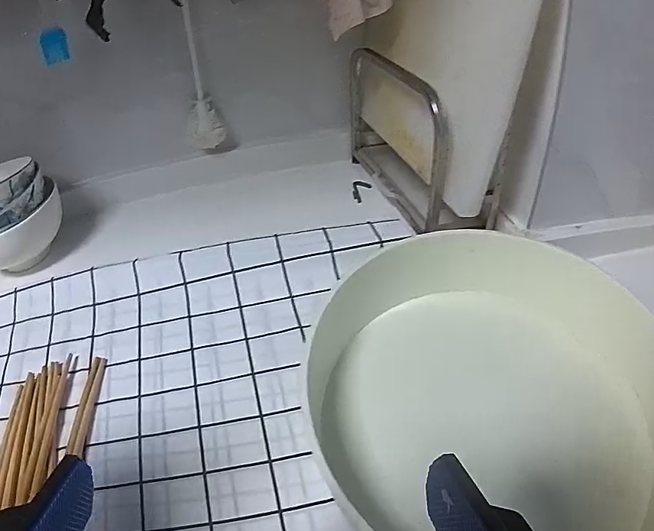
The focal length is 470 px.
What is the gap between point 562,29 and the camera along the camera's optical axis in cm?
32.3

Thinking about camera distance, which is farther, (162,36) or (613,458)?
(162,36)

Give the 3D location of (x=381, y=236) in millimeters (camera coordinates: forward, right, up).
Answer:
(452, 53, 29)

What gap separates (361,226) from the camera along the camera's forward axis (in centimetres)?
46.7

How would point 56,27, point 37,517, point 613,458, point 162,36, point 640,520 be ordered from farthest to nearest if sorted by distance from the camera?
point 162,36 → point 56,27 → point 613,458 → point 640,520 → point 37,517

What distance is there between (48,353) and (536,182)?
49.3 centimetres

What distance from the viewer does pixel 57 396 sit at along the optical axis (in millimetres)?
333

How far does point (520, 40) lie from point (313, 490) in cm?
36.6

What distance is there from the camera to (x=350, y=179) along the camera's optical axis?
0.60 m

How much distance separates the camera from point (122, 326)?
40.5 cm

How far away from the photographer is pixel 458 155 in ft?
1.32

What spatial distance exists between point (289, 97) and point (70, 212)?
0.32 meters

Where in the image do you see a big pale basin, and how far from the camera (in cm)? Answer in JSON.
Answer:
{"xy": [503, 390], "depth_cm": 32.5}

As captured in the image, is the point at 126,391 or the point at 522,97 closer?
the point at 126,391

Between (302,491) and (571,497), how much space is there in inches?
7.40

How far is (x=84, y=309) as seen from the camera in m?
0.42

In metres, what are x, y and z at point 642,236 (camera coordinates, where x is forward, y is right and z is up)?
(0.496, 0.400, 0.055)

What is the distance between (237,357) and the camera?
14.96 inches
